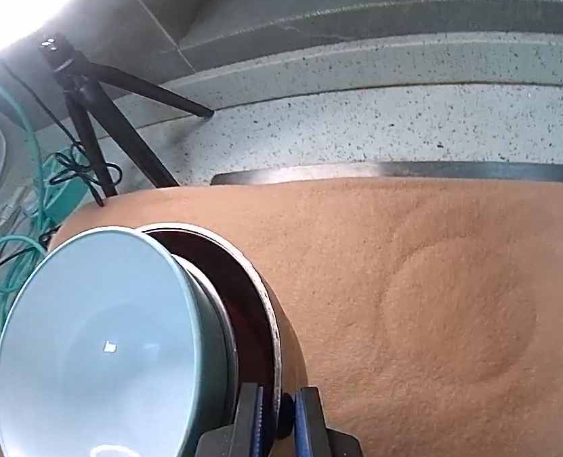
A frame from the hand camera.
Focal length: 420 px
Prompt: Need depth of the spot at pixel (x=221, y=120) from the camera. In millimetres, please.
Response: About 442 mm

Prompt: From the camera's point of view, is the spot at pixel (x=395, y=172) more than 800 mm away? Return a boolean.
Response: False

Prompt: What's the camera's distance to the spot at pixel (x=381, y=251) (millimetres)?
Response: About 250 mm

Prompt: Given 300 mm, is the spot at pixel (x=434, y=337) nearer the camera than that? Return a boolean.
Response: True

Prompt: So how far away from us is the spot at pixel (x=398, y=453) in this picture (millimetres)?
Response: About 183 mm

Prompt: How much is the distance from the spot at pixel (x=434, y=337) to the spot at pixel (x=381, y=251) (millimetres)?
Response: About 64 mm

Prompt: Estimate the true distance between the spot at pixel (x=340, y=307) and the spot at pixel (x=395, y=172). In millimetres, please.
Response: About 130 mm

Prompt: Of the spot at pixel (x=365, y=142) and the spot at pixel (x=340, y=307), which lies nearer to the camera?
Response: The spot at pixel (x=340, y=307)

